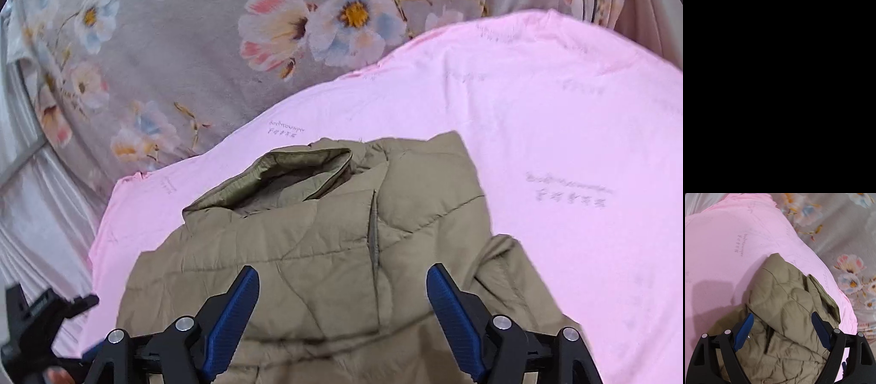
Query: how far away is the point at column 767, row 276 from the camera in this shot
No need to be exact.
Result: About 18 centimeters
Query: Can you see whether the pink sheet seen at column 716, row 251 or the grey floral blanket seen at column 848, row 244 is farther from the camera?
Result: The grey floral blanket
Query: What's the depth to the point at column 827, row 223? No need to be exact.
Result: About 36 centimeters
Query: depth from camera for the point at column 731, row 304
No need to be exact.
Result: About 14 centimeters
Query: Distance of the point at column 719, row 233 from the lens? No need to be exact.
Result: About 17 centimeters
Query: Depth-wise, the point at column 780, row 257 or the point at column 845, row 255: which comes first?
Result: The point at column 780, row 257
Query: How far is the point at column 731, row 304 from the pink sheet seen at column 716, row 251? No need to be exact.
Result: About 13 centimeters
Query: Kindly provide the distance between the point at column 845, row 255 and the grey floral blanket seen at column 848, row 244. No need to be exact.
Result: About 8 centimeters
